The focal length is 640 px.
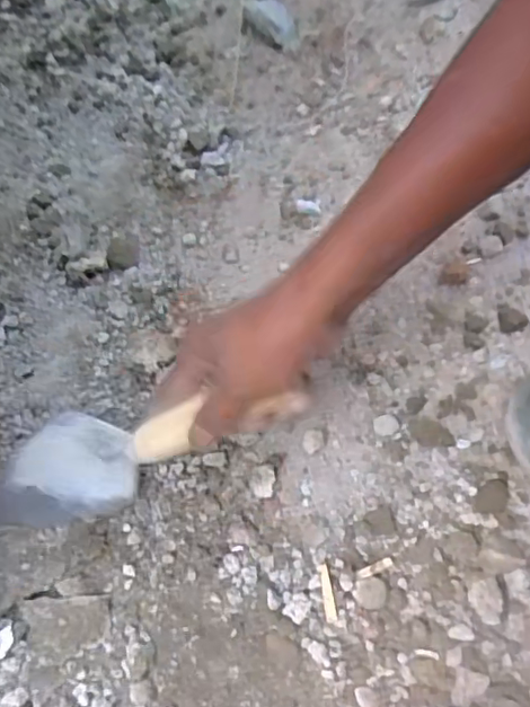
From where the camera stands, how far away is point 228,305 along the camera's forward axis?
1.980 ft

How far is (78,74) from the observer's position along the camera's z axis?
2.422 ft

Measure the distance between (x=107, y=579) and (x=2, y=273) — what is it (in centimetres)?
30.1

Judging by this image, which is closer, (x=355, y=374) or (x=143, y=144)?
(x=355, y=374)

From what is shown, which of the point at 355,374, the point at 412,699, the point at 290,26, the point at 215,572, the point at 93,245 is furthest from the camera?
the point at 290,26

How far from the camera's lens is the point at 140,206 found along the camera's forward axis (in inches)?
25.18

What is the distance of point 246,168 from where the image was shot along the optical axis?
25.74 inches

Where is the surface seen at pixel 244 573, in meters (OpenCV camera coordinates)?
(-0.015, 0.169, 0.481)

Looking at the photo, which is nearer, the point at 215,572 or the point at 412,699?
the point at 412,699

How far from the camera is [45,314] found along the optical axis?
599 mm

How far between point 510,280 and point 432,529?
242 mm

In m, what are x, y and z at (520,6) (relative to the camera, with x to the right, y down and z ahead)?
(0.134, -0.180, 0.343)

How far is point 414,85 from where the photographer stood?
0.672 meters

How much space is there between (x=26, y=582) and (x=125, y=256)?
0.296 meters

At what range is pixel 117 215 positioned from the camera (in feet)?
2.082

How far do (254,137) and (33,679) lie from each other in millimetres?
520

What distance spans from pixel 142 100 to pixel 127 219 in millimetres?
150

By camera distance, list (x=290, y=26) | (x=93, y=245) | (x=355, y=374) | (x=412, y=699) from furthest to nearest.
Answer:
1. (x=290, y=26)
2. (x=93, y=245)
3. (x=355, y=374)
4. (x=412, y=699)

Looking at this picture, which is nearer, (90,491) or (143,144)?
(90,491)

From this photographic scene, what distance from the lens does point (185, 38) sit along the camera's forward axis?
73.6 centimetres

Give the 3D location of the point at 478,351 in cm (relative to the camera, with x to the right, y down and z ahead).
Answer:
(18.6, -0.1, 55.2)

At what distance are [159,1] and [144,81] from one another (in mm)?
133

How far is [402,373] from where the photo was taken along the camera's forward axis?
0.553 m
